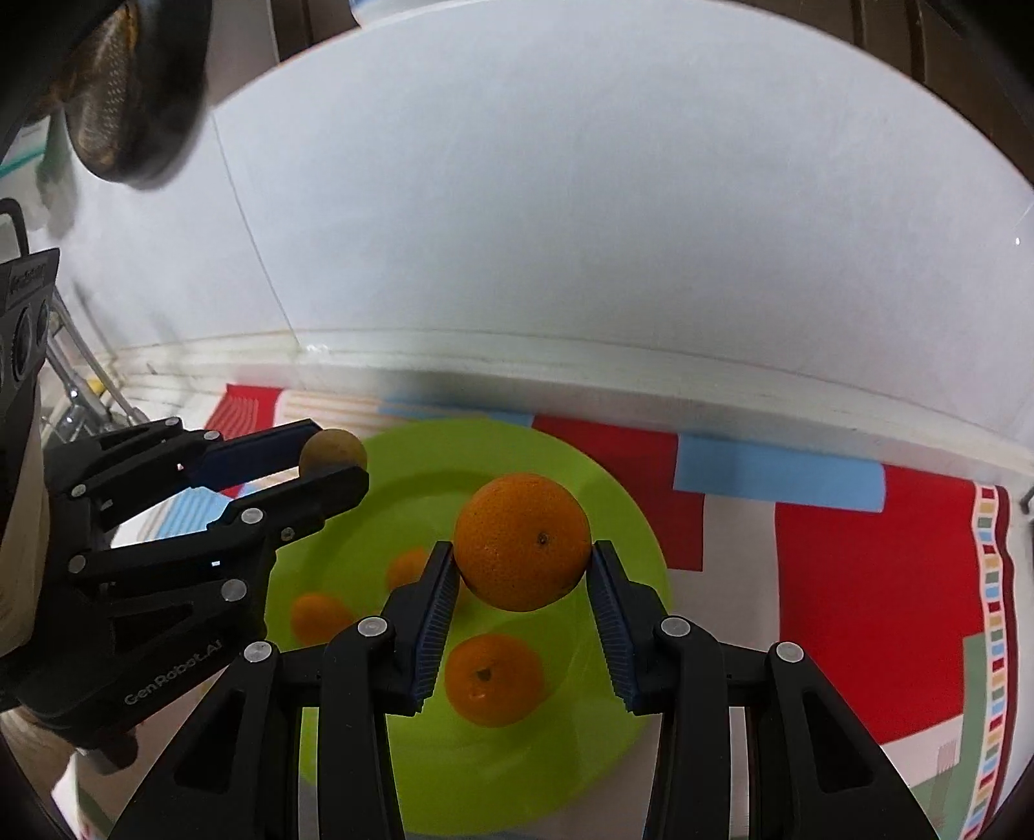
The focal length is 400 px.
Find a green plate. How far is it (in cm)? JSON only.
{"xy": [464, 777], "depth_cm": 12.2}
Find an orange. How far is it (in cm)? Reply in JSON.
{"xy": [522, 543], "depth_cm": 9.6}
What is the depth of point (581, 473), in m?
0.206
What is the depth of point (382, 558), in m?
0.198
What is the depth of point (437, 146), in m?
0.140
